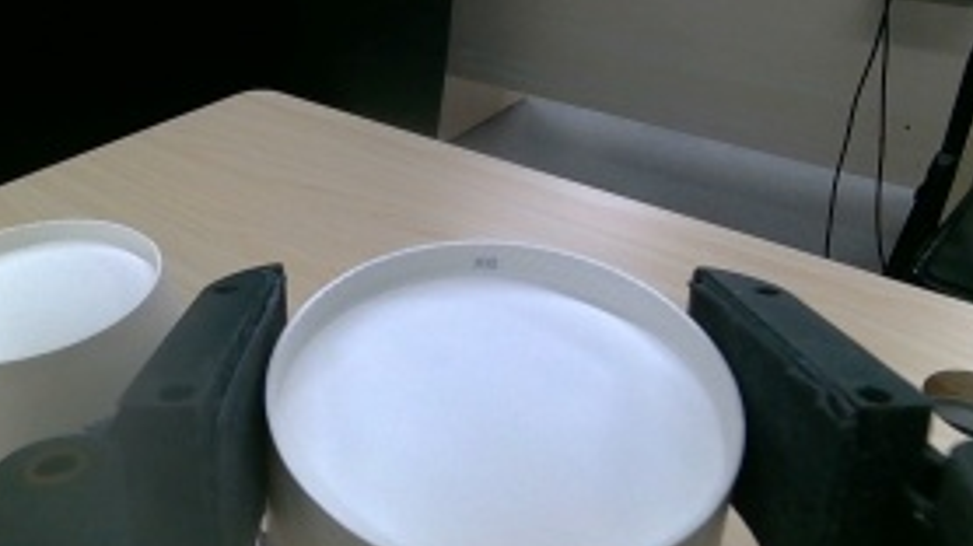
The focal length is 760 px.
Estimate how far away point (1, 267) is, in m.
0.161
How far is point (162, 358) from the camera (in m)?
0.078
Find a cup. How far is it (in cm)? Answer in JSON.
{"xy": [505, 393], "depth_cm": 8.5}
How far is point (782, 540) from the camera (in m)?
0.081
